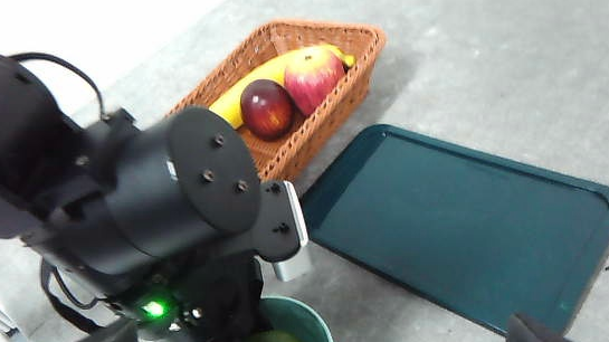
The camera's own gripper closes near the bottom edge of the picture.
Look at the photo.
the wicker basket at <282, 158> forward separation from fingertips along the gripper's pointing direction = 0.359 m
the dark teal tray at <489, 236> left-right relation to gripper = right
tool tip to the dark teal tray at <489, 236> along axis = 0.287 m
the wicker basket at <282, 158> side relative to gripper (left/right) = left
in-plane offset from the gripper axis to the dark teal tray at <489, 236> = right: 0.143 m / down: 0.104 m
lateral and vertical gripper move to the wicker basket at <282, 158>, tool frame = left: 0.038 m / down: 0.055 m
